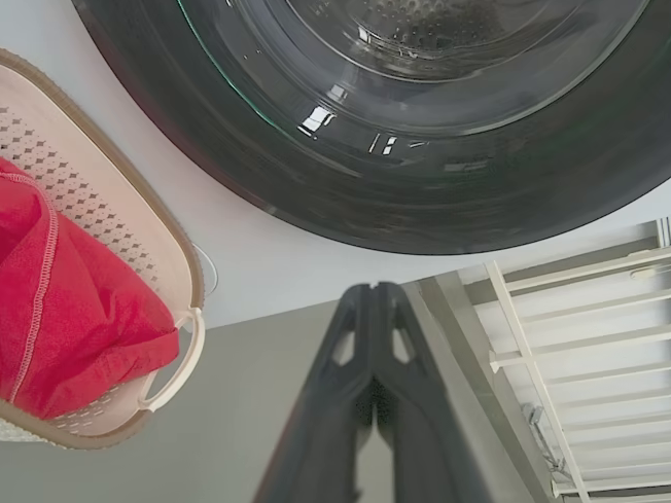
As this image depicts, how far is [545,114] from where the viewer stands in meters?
0.403

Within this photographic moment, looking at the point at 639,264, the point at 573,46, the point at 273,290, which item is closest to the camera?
the point at 573,46

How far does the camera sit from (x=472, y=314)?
181.7 cm

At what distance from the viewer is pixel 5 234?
0.429 meters

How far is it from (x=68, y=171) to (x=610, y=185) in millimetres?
484

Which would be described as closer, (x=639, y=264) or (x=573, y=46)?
(x=573, y=46)

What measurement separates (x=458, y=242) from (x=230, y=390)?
18.46 inches

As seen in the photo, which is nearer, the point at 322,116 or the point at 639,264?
the point at 322,116

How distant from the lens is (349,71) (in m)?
0.438

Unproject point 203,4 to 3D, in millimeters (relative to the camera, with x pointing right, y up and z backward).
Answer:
(-103, 195, -394)

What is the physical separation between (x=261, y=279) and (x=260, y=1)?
27.8cm

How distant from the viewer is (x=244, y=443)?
0.757 metres

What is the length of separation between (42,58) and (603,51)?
0.489 m

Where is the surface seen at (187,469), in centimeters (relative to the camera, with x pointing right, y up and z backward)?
(-18.8, -28.1, -64.9)

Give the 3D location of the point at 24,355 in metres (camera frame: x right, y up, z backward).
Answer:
(-0.248, -0.083, -0.410)

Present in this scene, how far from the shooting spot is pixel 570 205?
39.1 centimetres

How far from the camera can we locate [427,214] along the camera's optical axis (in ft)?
1.421

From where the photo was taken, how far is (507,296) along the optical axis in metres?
1.745

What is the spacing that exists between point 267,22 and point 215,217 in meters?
0.201

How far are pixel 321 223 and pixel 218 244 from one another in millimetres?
140

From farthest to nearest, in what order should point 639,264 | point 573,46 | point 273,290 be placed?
point 639,264 → point 273,290 → point 573,46

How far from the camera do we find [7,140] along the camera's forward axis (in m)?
0.448
